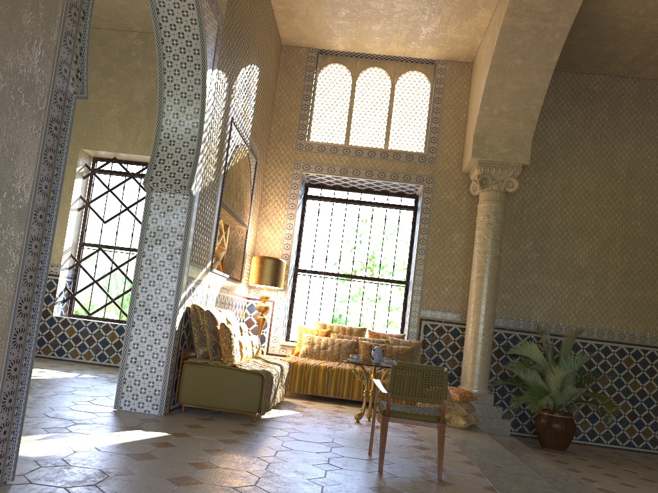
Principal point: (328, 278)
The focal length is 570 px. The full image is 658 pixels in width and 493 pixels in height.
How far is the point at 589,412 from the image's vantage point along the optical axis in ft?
40.6

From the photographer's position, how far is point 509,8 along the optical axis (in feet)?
32.7

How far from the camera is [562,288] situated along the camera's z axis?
12.6m

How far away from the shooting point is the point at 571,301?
41.4 ft

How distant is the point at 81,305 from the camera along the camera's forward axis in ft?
44.3

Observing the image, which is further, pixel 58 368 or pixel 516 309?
pixel 516 309

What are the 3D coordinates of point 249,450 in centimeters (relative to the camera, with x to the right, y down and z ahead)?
(-89, 195, 641)

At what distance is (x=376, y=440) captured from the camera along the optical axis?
7937 mm

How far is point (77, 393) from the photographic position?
8802 mm

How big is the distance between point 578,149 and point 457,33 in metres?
3.83

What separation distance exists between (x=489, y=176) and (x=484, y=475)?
23.3 feet

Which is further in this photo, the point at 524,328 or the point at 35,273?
the point at 524,328

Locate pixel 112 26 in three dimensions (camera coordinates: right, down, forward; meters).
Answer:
(-5.16, -6.01, 13.58)

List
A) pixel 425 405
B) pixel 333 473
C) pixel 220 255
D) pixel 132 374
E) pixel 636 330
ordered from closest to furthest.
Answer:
pixel 333 473
pixel 132 374
pixel 425 405
pixel 220 255
pixel 636 330

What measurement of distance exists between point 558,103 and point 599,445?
7.68 m

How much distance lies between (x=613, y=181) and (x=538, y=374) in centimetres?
481

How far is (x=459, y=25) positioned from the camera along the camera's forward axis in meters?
11.7

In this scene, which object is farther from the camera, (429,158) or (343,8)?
(429,158)

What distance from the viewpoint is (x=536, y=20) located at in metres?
10.1

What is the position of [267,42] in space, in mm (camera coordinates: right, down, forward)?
(-1278, -4925, 11852)

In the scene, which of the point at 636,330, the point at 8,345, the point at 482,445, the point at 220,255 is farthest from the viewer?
the point at 636,330

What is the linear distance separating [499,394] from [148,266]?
322 inches

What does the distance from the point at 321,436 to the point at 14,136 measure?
533 cm
